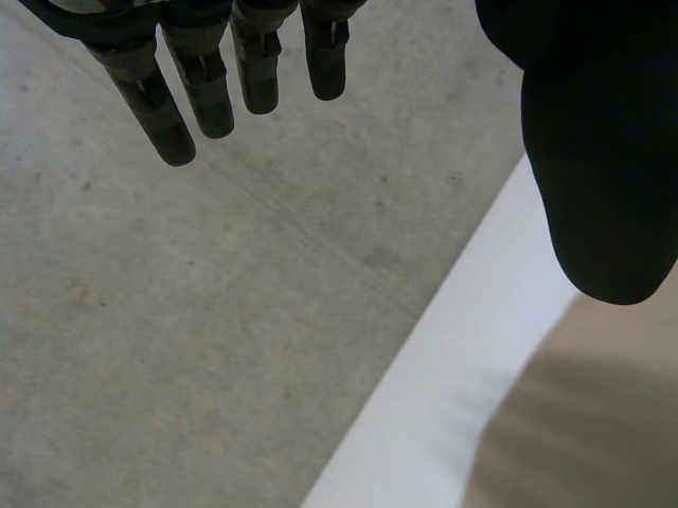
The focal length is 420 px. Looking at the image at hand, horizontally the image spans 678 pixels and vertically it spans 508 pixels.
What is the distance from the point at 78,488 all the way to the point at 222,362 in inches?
8.98

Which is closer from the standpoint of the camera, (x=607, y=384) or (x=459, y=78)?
(x=607, y=384)

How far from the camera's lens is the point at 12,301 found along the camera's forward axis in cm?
52.3

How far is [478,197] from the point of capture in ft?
2.225

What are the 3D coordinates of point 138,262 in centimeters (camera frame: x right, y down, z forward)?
(-27.2, 0.7, 55.8)

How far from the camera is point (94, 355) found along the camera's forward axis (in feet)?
1.757

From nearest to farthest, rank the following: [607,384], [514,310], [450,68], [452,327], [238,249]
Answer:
[607,384], [514,310], [452,327], [238,249], [450,68]

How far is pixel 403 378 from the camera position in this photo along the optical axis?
1.782 ft

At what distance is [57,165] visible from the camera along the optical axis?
1.804ft

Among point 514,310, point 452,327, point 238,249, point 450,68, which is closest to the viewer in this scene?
point 514,310

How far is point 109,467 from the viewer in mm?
526

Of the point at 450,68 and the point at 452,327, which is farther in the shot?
the point at 450,68

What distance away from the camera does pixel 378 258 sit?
631mm

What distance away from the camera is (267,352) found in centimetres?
58.2

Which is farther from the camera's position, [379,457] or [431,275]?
[431,275]

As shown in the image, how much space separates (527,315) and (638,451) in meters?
0.174

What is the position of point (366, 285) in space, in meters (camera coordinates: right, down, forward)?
(0.039, 0.041, 0.623)

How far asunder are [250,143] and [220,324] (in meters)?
0.264

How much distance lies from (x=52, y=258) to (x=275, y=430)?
1.226ft

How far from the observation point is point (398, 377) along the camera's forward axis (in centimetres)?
55.4

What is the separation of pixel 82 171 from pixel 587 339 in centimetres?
61.1

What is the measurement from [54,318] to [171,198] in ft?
0.699

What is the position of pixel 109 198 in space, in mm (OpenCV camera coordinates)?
(-312, -80, 559)
